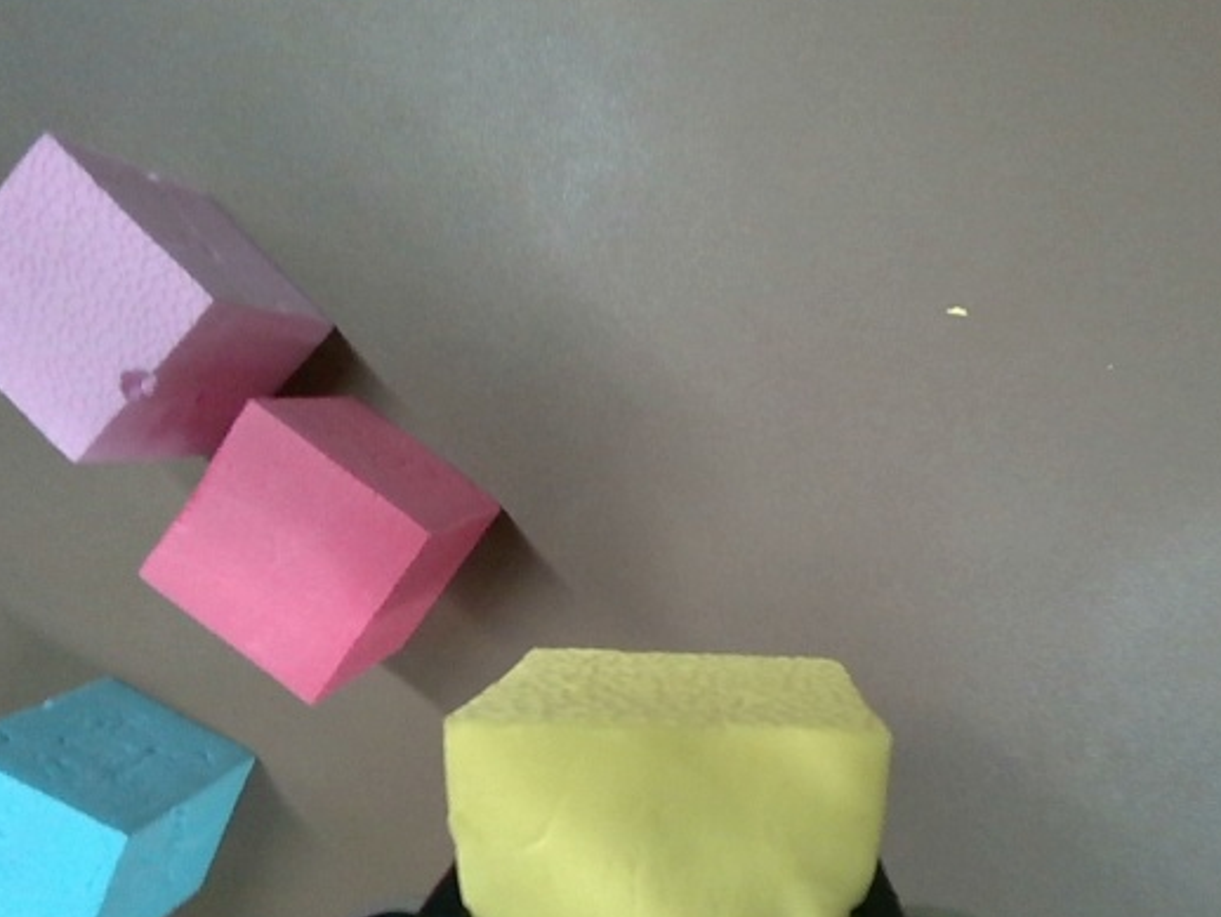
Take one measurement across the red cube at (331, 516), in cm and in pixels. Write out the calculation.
Actual size ≈ 8.1 cm
Edges: (235, 649), (396, 428)
Apparent size = √((396 − 235)² + (649 − 428)²) = 273 px
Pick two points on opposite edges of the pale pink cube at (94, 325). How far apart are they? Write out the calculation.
Actual size ≈ 8.4 cm
Edges: (16, 404), (215, 206)
Apparent size = √((215 − 16)² + (404 − 206)²) = 281 px
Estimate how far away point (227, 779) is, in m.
0.302
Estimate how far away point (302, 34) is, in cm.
28.0
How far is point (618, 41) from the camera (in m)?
0.273
